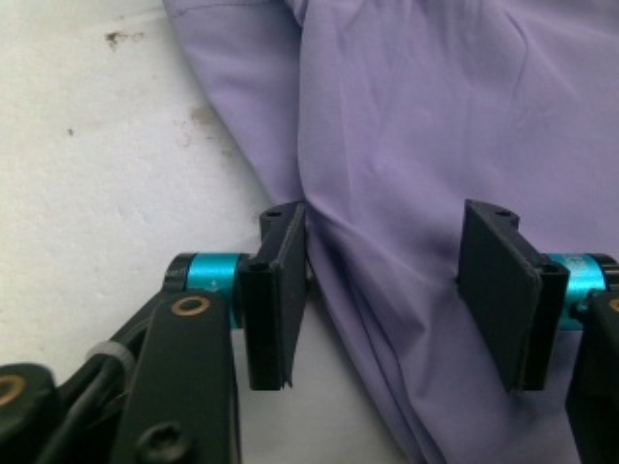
Question: What is the direct line distance between pixel (517, 273) and the purple cloth at pixel (519, 116), in cm?
Answer: 6.7cm

Question: How much distance separates the camera from the purple cloth at pixel (519, 116), in cm?
Answer: 11.7cm

Question: Has pixel (405, 370) got more than 20cm of space between it and the camera?
Answer: No

Question: camera to pixel (250, 287) distance pls
Give it in cm.
Answer: 7.0cm

Question: Tell me the distance from the viewpoint to pixel (107, 362). Give it in cm.
Answer: 6.5cm

